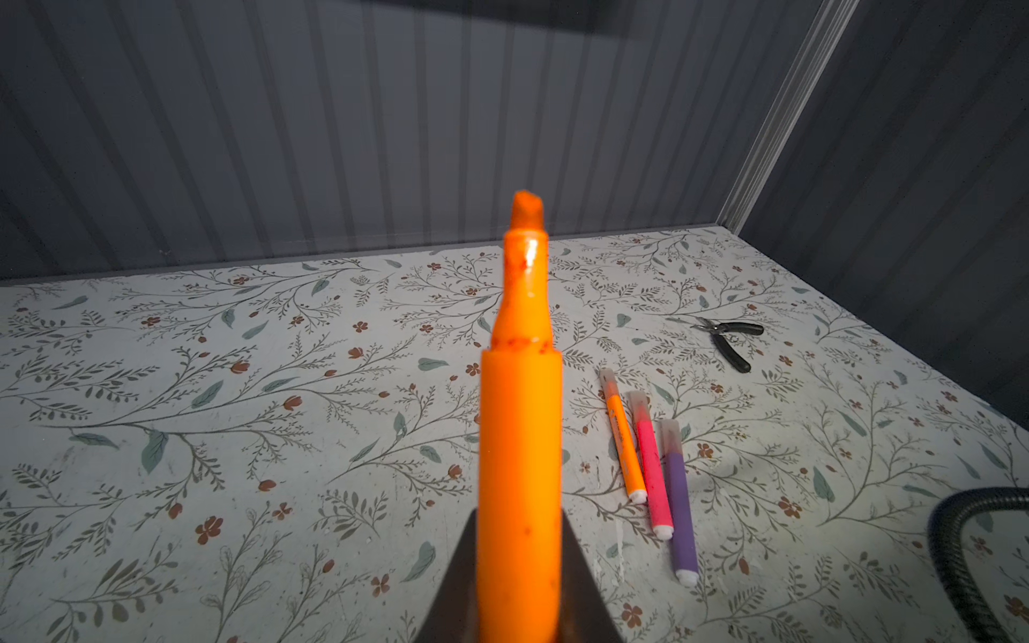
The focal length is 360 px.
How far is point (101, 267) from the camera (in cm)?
46.1
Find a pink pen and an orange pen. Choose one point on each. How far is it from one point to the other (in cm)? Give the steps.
Pink pen: at (638, 398), depth: about 37.3 cm
Orange pen: at (520, 403), depth: about 5.7 cm
Offset across the image: about 14.0 cm
Depth offset = 37.3 - 5.7 = 31.6 cm
Distance = sqrt(offset across the image^2 + depth offset^2) = sqrt(14.0^2 + 31.6^2) = 34.6 cm
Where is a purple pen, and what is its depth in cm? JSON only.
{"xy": [684, 545], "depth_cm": 27.1}
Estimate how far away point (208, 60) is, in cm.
38.4
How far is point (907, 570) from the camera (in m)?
0.291
